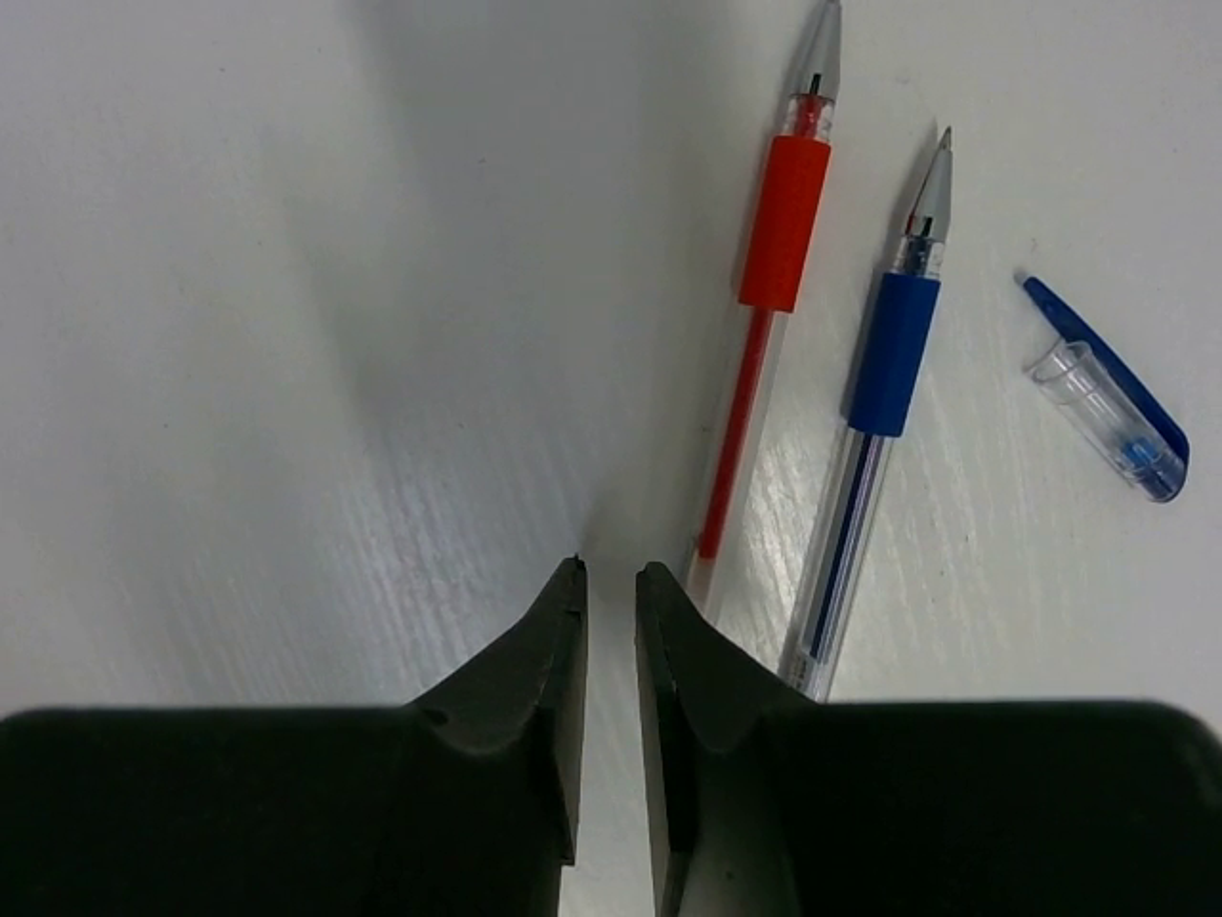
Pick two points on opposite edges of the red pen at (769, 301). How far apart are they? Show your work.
Actual size ≈ 1.0 cm
Endpoints: (739, 295), (793, 307)
Size in the image = √((793 - 739)² + (307 - 295)²) = 55 px
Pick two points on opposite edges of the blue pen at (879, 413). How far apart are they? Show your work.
Actual size ≈ 1.0 cm
Endpoints: (851, 406), (904, 420)
Size in the image = √((904 - 851)² + (420 - 406)²) = 55 px
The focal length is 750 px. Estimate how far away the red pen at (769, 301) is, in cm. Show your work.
Depth = focal length × actual size / size in the image = 750 × 1.0 / 55 = 13.6 cm
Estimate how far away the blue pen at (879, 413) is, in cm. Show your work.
Depth = focal length × actual size / size in the image = 750 × 1.0 / 55 = 13.6 cm
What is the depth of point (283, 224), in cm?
14.0
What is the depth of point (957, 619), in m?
0.156
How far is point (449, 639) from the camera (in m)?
0.161
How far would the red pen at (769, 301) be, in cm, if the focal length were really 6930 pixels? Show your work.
Depth = focal length × actual size / size in the image = 6930 × 1.0 / 55 = 126.0 cm
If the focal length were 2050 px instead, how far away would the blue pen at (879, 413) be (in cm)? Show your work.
Depth = focal length × actual size / size in the image = 2050 × 1.0 / 55 = 37.3 cm
